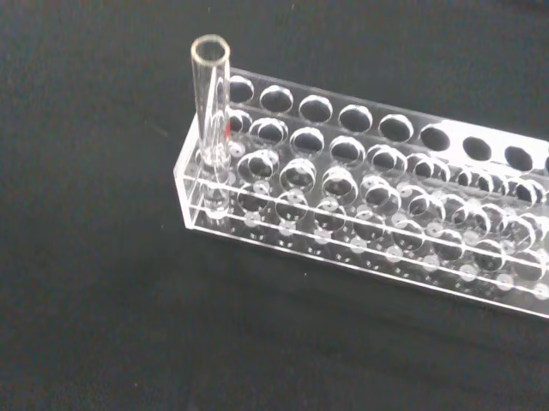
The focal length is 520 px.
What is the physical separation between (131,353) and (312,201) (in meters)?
0.14

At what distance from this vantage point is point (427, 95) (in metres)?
0.41

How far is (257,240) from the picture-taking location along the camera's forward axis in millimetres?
345

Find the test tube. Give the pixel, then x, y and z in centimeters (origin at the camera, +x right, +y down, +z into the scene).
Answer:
[210, 120], at (-3.2, -4.2, 25.6)

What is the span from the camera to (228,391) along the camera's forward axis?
30.2cm

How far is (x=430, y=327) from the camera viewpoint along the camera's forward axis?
0.33 m

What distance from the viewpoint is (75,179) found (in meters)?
0.36

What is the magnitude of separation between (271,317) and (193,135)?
0.12 meters

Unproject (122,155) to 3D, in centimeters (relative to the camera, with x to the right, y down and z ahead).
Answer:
(-10.8, -3.6, 36.8)

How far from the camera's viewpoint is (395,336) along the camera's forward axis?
32.3cm

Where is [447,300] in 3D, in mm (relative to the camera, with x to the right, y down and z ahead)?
(109, 60, 336)

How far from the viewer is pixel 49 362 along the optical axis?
303 millimetres

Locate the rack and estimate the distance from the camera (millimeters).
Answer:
(369, 214), 297 millimeters

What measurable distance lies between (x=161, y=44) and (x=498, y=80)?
0.27 m

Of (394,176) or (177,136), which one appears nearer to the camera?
(394,176)

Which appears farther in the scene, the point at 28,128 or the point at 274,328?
the point at 28,128

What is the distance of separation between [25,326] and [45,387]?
0.126 feet

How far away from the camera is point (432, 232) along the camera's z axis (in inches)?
11.96
